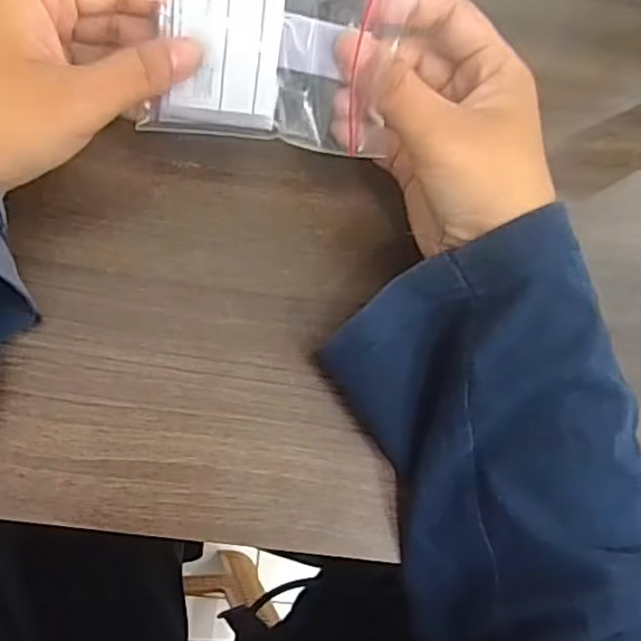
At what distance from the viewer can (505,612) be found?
273 mm

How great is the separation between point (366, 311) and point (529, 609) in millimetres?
133

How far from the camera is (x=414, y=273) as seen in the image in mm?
281

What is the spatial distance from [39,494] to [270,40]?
0.19 m

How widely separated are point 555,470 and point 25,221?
0.23 meters

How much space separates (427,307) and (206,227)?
9.9 cm

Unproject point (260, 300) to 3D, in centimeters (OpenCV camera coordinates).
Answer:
(-2.9, -0.6, 29.8)

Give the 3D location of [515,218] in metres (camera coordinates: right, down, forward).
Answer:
(0.067, -0.033, 0.268)

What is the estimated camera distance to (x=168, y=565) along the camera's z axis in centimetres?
46.2

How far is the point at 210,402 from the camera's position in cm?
28.4

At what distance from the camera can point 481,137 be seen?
0.878 feet

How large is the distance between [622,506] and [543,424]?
1.64 inches

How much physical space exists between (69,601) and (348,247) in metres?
0.29

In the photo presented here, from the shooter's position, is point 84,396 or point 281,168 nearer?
point 84,396

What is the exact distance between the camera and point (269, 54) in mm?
264

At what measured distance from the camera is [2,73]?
222 millimetres

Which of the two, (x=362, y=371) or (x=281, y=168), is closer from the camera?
(x=362, y=371)

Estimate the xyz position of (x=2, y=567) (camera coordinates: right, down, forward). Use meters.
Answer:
(-0.200, 0.155, 0.379)

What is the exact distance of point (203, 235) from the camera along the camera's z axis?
0.30 m

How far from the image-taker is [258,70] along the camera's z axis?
0.27m
